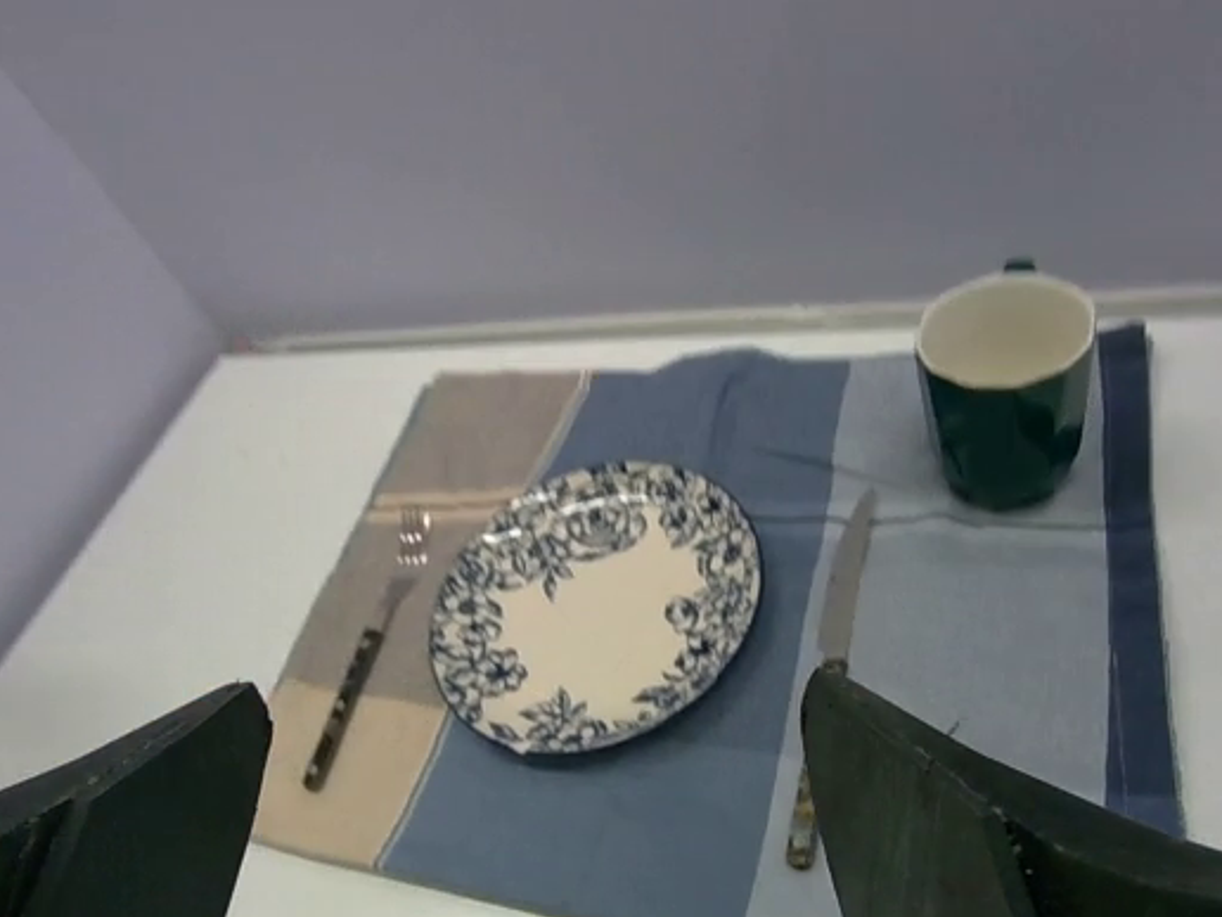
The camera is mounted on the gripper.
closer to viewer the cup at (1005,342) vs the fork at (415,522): cup
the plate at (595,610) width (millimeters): 212
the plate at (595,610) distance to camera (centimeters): 58
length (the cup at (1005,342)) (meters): 0.13
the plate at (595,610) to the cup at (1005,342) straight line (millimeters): 272
